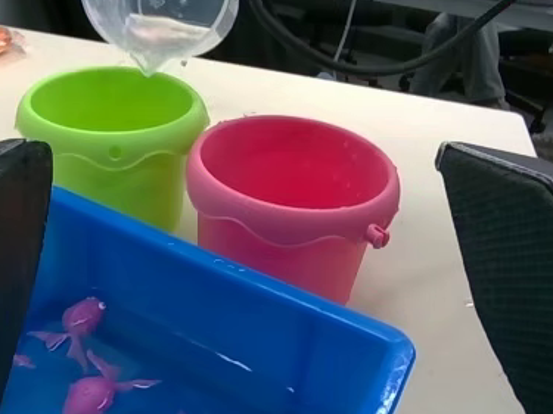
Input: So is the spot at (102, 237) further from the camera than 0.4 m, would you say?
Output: no
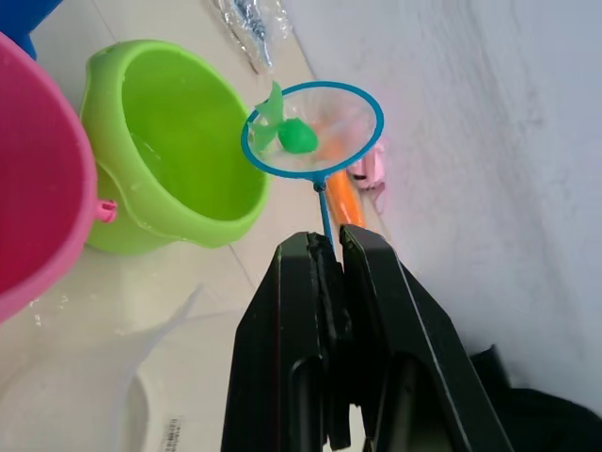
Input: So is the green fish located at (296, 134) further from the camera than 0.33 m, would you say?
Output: no
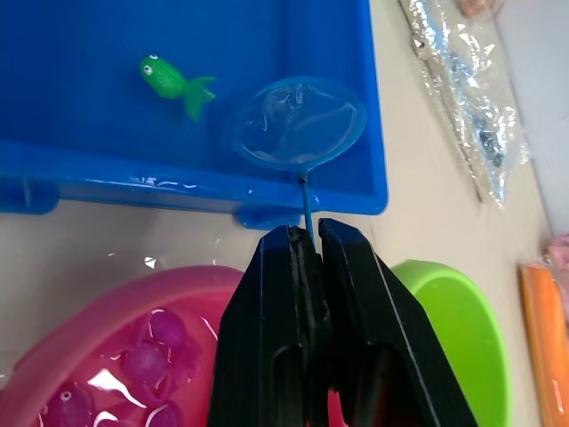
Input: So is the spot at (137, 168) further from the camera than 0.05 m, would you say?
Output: yes
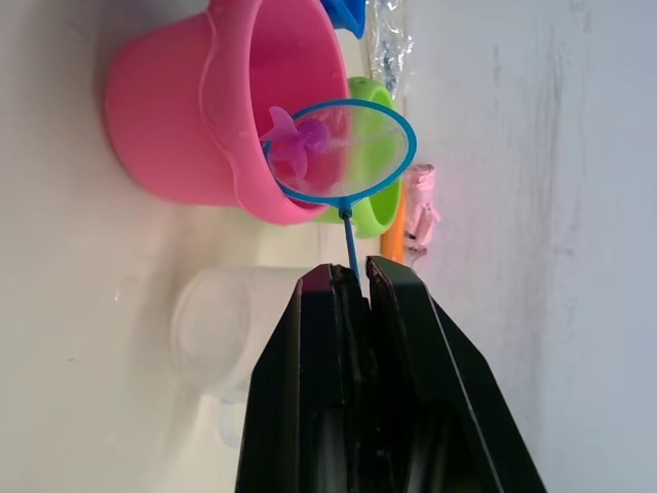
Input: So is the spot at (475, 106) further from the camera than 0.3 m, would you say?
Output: yes
